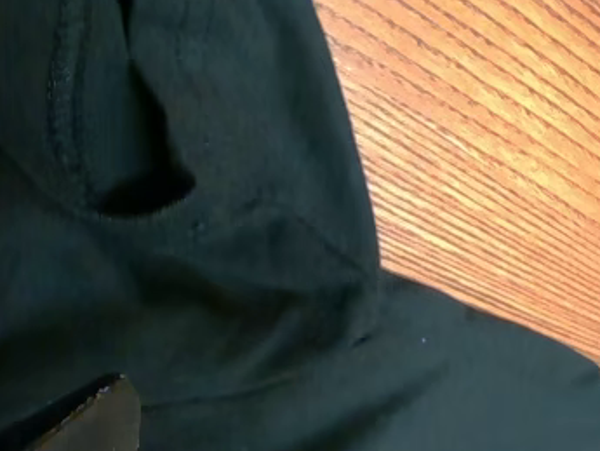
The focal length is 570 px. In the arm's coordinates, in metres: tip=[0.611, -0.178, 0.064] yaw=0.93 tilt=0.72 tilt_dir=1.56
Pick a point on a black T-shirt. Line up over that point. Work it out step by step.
Black T-shirt: pixel (30, 241)
Going straight down, the gripper lands at: (231, 323)
Error right in the picture ≈ -0.045 m
Error up in the picture ≈ 0.024 m
Picture right, in the arm's axes = (cos(yaw), sin(yaw)) = (cos(0.93), sin(0.93)) = (0.598, 0.802)
Picture up, in the arm's axes = (-sin(yaw), cos(yaw)) = (-0.802, 0.598)
Move = error right · picture right + error up · picture up = -0.045 · (0.598, 0.802) + 0.024 · (-0.802, 0.598) = (-0.046, -0.022) m
Goal = tip + move = (0.611, -0.178) + (-0.046, -0.022) = (0.565, -0.200) m
Length of the move = √((-0.046)² + (-0.022)²) = 0.051 m
Already lined up (within 0.02 m)? 0.051 ≥ 0.02, so no
